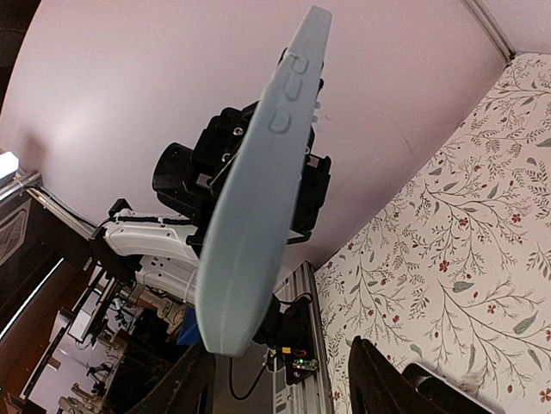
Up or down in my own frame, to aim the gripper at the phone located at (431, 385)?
Down
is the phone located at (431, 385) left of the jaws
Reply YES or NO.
NO
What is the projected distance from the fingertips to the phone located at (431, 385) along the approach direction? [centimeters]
Approximately 8.6 cm
